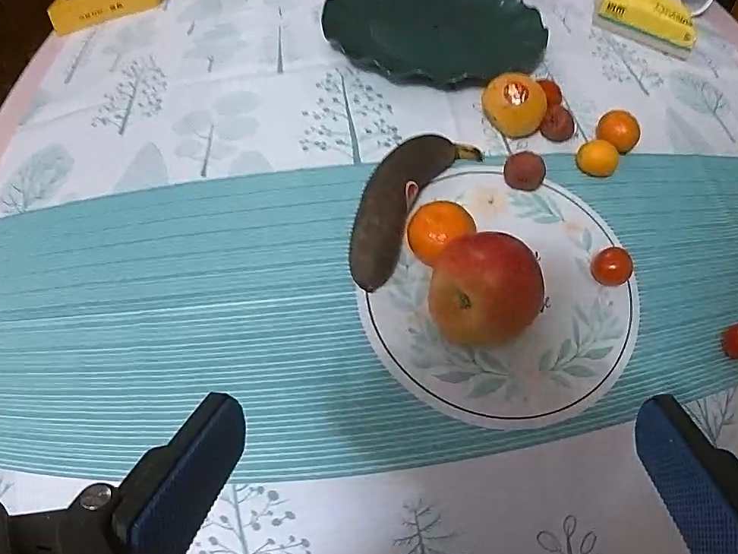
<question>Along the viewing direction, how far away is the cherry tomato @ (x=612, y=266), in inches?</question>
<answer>12.4 in from the camera.</answer>
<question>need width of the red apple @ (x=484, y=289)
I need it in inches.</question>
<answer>Something like 2.7 in.</answer>
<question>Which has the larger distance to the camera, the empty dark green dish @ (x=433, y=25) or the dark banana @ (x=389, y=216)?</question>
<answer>My answer is the empty dark green dish.</answer>
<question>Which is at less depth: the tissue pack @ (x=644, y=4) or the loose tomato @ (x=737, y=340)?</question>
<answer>The loose tomato.</answer>
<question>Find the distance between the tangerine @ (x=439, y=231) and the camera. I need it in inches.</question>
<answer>That's 11.7 in.</answer>
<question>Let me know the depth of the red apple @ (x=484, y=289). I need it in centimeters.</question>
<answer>Somewhere near 25.5 cm.</answer>
